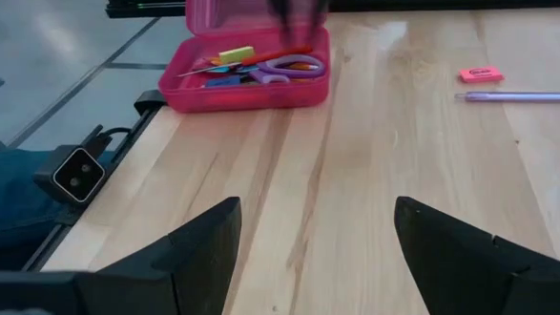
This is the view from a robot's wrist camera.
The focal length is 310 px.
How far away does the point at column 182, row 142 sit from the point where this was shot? 36.9 cm
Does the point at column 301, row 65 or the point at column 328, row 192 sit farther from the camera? the point at column 301, row 65
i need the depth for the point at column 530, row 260 6.1 cm
